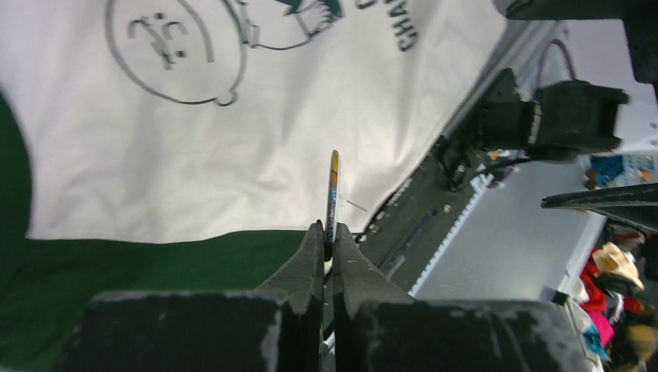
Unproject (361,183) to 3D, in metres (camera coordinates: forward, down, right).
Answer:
(0.342, -0.004, 0.028)

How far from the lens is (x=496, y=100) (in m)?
0.468

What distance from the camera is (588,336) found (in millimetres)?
1003

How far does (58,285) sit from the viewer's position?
0.687ft

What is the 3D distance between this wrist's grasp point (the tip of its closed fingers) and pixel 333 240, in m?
0.032

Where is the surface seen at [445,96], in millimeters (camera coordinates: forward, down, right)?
(411, -111, 137)

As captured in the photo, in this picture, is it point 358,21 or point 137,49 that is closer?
point 137,49

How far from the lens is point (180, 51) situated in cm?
23.7

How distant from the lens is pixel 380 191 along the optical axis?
347mm

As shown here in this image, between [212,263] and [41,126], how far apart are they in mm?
140

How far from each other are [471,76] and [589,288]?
972 mm

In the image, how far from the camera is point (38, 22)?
0.190 meters

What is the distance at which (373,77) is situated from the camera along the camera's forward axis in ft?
1.129

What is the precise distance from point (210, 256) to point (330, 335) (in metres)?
0.195

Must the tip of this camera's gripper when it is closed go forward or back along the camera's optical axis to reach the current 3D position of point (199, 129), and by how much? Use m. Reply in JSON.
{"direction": "forward", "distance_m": 0.097}

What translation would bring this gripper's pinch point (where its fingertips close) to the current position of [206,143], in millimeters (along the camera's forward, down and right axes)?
(100, -51, -94)

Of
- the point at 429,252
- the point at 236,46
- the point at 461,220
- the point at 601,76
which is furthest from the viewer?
the point at 601,76

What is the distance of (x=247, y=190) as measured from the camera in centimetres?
26.7

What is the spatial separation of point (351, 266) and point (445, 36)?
0.378 m

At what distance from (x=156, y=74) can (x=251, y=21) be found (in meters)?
0.086

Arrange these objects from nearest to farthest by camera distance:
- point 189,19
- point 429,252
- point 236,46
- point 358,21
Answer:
point 189,19 → point 236,46 → point 358,21 → point 429,252

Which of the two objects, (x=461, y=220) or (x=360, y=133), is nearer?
(x=360, y=133)

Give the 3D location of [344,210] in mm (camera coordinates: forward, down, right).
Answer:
(319, 22, 9)

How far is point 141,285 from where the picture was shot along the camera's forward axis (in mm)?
235

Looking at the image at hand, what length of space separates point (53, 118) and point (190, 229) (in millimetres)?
107

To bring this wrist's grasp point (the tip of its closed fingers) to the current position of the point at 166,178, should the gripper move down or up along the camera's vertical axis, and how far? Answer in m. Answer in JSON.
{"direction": "up", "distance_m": 0.024}

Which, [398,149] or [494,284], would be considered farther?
[494,284]
